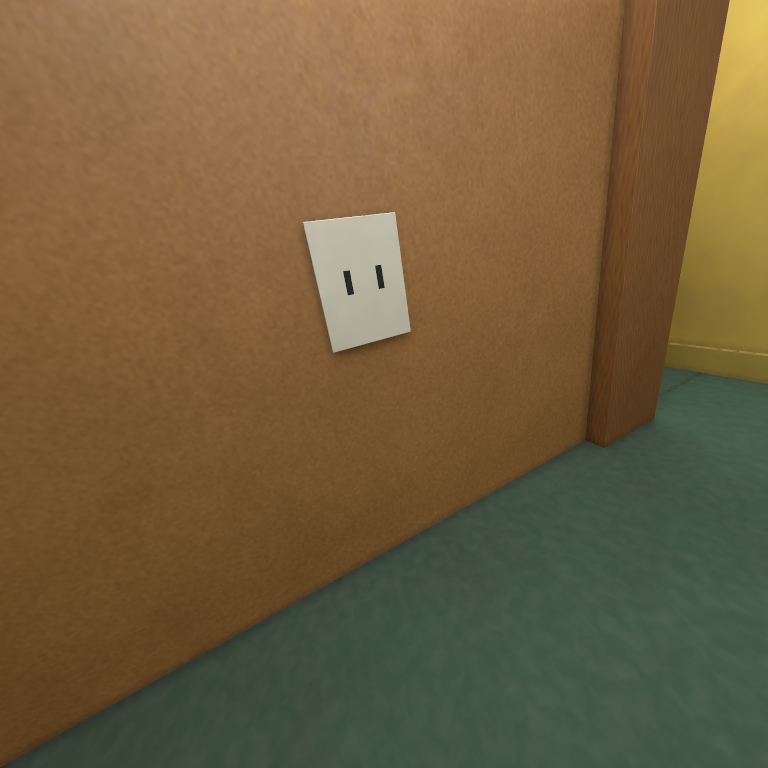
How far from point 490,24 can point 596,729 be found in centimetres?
183.5

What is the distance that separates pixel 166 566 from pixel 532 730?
102.4cm

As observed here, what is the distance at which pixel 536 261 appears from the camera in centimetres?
117.9

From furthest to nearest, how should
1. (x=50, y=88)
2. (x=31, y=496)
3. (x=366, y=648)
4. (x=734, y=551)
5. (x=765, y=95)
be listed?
(x=765, y=95) → (x=734, y=551) → (x=366, y=648) → (x=31, y=496) → (x=50, y=88)

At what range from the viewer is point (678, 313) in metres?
2.203

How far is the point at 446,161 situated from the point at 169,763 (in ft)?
5.852

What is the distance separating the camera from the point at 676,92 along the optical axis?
112.9 centimetres

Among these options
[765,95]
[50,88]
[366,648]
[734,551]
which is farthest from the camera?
[765,95]

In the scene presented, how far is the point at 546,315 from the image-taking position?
1283 mm

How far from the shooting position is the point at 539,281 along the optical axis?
1.214m

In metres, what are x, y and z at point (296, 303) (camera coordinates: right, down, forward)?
(-0.239, -0.220, 0.835)

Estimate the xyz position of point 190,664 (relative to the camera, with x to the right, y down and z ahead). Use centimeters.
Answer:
(-61.4, 89.0, 97.0)

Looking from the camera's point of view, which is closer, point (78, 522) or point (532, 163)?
point (78, 522)

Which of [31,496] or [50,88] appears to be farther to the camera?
[31,496]

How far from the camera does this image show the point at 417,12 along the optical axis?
2.555 feet

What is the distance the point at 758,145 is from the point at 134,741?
11.996 feet

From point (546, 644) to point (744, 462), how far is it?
130.1 cm

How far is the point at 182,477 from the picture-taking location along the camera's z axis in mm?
824

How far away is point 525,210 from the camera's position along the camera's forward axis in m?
1.092

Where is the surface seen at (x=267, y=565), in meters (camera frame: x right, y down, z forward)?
(-0.385, 0.599, 1.010)

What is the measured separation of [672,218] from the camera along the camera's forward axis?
4.346 ft

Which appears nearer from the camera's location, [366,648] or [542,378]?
[366,648]

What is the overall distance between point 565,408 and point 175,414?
5.292 ft
